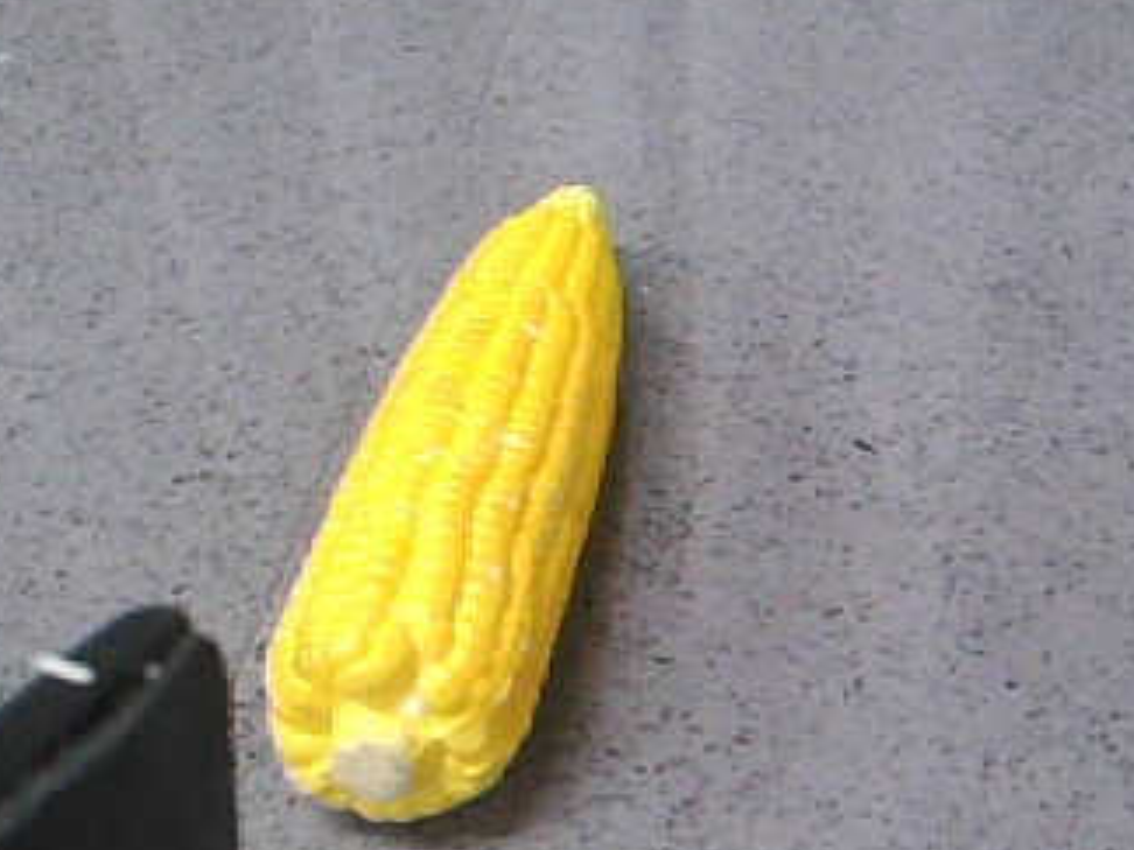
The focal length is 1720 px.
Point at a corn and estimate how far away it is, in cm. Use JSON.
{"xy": [463, 501], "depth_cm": 31.6}
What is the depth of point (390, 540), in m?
0.306
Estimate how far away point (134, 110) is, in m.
0.521
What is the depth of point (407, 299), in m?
0.447
